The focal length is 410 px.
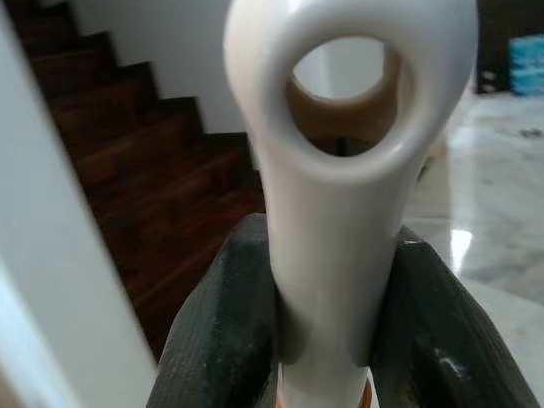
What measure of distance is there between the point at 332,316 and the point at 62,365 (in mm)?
717

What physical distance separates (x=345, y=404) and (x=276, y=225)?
56 millimetres

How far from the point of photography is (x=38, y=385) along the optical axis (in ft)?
2.611

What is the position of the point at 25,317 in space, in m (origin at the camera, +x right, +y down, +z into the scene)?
(-0.376, 0.174, 0.640)

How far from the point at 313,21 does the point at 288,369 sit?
0.061 m

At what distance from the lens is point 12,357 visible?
2.667ft

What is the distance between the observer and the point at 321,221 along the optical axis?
56 millimetres

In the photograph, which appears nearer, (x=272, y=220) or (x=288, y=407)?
(x=272, y=220)

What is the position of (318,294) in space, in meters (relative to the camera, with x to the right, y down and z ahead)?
(0.008, 0.014, 0.065)

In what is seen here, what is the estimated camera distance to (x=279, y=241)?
6.3 centimetres

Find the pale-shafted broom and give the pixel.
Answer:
(341,163)

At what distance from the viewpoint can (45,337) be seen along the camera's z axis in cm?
63.5

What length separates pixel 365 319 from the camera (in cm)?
7.2

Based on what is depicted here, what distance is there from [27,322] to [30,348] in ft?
0.314

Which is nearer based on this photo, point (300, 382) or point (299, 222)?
point (299, 222)

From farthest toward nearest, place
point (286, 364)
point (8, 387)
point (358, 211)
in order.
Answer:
point (8, 387) > point (286, 364) > point (358, 211)

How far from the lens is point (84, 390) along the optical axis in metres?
0.678

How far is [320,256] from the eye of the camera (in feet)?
0.199
